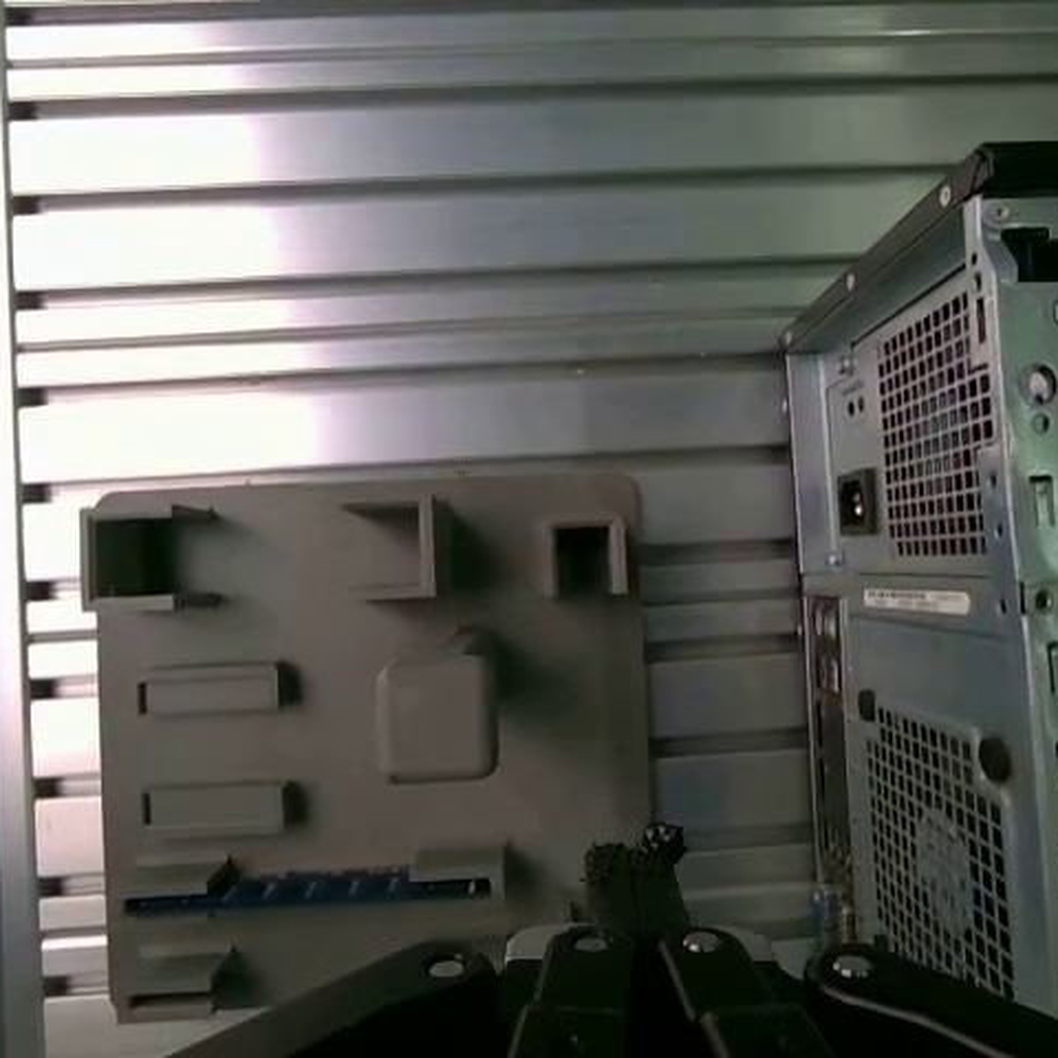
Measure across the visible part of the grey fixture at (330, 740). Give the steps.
Actual size ≈ 21.9 cm
Edge pixels: (101, 756), (648, 720)
Apparent size = √((648 - 101)² + (756 - 720)²) = 548 px
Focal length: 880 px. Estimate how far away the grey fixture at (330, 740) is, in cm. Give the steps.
Distance = focal length · actual size / apparent size = 880 · 21.9 / 548 = 35.2 cm
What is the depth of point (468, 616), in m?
0.353
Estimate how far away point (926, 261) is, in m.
0.244
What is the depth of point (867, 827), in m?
0.296
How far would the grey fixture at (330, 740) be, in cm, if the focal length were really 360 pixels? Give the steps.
Distance = focal length · actual size / apparent size = 360 · 21.9 / 548 = 14.4 cm
